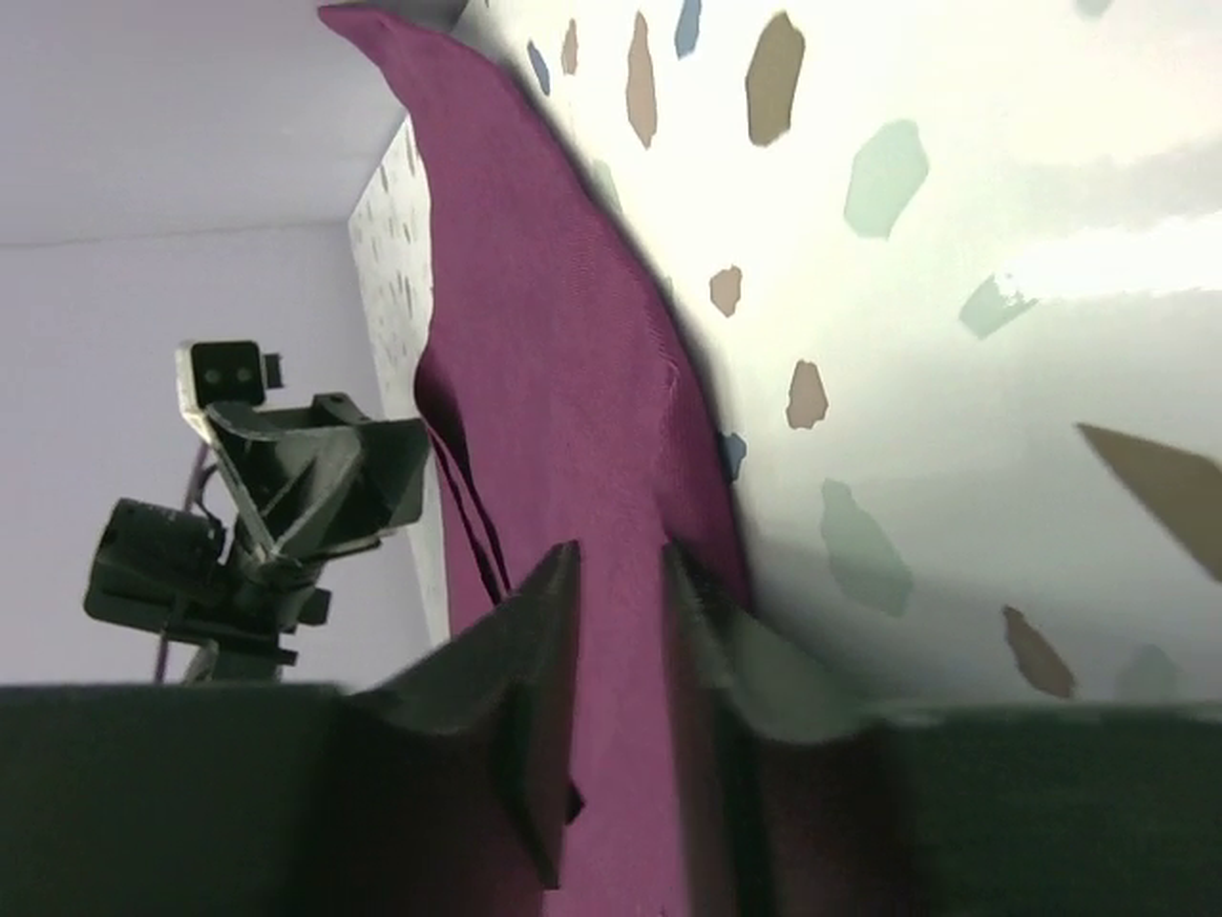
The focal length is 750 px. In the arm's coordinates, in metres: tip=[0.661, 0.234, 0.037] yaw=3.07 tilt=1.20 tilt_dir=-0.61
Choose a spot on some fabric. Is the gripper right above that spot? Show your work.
Fabric: pixel (558, 390)
Where the gripper would land: (650, 554)
Offset right in the picture ≈ -0.052 m
Offset up in the picture ≈ 0.020 m
Picture right, in the arm's axes = (cos(yaw), sin(yaw)) = (cos(3.07), sin(3.07)) = (-0.997, 0.072)
Picture up, in the arm's axes = (-sin(yaw), cos(yaw)) = (-0.072, -0.997)
Move = offset right × picture right + offset up × picture up = -0.052 × (-0.997, 0.072) + 0.020 × (-0.072, -0.997) = (0.050, -0.024) m
New position = tip + move = (0.661, 0.234) + (0.050, -0.024) = (0.711, 0.210) m
Distance to move = √(0.050² + (-0.024)²) = 0.055 m
Lined up (within 0.02 m)? 0.055 ≥ 0.02, so no
